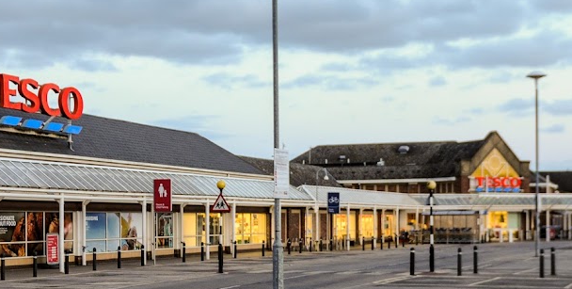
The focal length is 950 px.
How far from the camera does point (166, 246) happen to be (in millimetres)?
54510

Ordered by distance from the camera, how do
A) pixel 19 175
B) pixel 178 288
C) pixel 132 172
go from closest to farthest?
1. pixel 178 288
2. pixel 19 175
3. pixel 132 172

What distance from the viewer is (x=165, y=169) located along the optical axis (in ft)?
185

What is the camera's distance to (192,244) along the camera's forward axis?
56913mm

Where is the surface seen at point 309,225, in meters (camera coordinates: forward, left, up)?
(69.60, -1.66, -5.90)

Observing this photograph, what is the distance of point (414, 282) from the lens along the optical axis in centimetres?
3261

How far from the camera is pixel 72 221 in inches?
1826

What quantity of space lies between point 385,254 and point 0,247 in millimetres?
25863

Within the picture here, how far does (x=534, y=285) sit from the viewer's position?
30.7 m

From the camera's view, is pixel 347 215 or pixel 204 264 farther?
pixel 347 215

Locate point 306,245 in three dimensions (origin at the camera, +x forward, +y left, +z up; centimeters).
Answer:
(6904, -144, -729)

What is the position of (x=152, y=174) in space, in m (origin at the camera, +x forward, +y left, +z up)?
(49.65, 7.01, -1.59)

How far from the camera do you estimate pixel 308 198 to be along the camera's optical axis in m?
64.4

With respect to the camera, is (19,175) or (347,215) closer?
(19,175)

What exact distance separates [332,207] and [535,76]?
45.8 ft

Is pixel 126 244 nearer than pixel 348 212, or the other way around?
pixel 126 244

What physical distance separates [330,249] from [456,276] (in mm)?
30160

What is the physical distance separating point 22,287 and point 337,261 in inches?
858

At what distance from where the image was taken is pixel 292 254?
58.5 m

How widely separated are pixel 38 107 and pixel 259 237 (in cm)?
2211

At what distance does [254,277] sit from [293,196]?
26.0 metres

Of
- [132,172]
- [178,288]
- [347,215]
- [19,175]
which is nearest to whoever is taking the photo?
[178,288]

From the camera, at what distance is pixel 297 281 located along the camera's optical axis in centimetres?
3326
